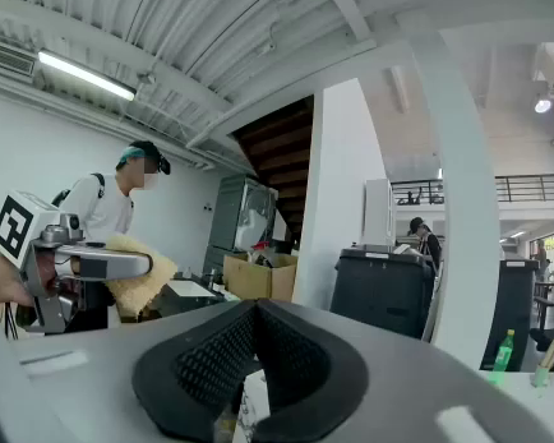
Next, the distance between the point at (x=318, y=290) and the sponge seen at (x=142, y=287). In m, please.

1.32

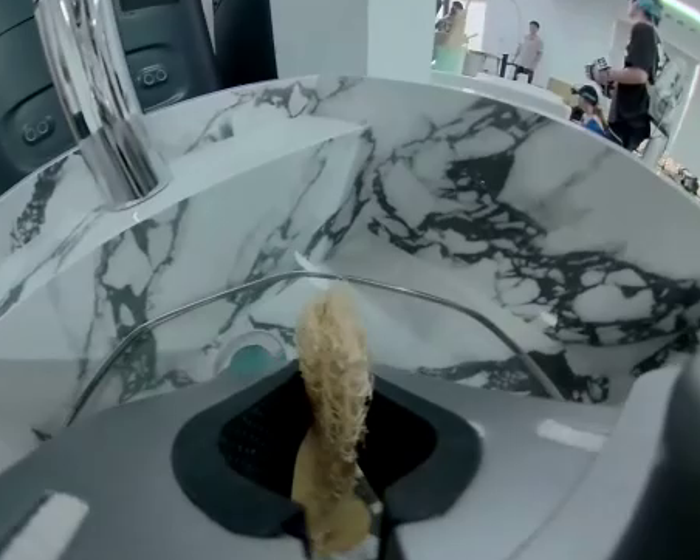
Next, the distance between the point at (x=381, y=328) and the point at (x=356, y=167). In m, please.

0.15

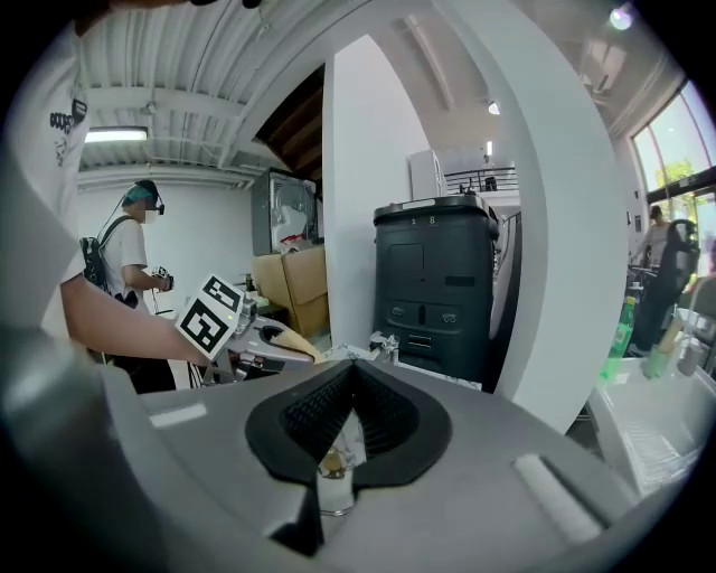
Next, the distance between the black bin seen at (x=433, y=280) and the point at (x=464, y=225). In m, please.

0.25

